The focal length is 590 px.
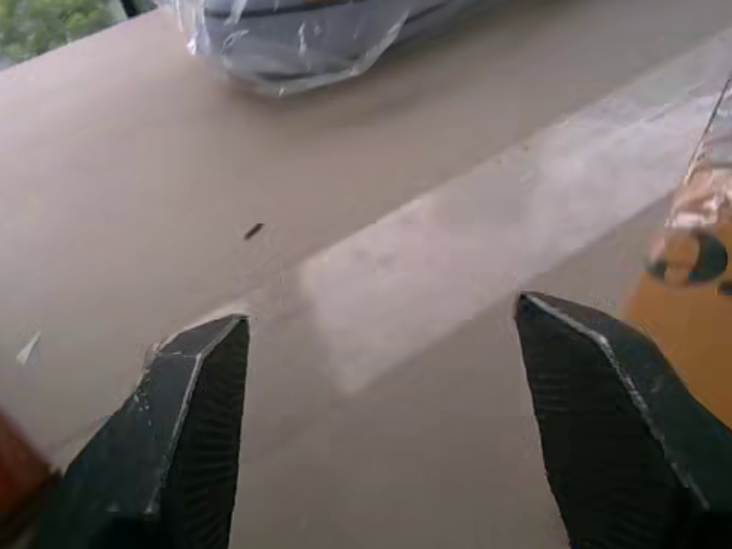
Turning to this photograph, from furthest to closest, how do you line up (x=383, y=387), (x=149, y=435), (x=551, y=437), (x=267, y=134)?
(x=267, y=134) > (x=383, y=387) > (x=551, y=437) > (x=149, y=435)

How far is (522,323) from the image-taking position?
0.338 ft

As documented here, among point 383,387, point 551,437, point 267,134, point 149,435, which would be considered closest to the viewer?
point 149,435

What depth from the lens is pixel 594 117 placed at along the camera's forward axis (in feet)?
0.714

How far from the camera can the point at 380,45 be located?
26.7 centimetres

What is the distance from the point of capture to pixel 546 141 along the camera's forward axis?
8.31 inches

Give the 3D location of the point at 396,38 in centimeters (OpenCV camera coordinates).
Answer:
(1.4, -10.7, 27.3)

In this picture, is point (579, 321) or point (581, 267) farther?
point (581, 267)

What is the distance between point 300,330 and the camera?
162mm

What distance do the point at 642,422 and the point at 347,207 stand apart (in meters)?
0.145

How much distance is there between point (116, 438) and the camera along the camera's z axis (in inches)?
2.48

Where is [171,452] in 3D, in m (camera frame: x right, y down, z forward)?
(-0.020, 0.019, 0.060)

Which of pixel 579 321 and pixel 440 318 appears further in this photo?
pixel 440 318

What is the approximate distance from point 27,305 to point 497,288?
0.147m

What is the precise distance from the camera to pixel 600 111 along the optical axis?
22.0 centimetres

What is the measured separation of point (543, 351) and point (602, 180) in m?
0.116

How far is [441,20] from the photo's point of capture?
0.930 feet

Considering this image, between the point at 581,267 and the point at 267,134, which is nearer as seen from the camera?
the point at 581,267

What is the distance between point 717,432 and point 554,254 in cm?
10.9

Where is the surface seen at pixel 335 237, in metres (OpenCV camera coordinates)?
(-0.010, -0.012, 0.190)

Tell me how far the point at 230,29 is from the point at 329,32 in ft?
0.146

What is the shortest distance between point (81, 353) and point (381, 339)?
0.085m

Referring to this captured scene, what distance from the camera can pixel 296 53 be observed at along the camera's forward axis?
0.850 feet
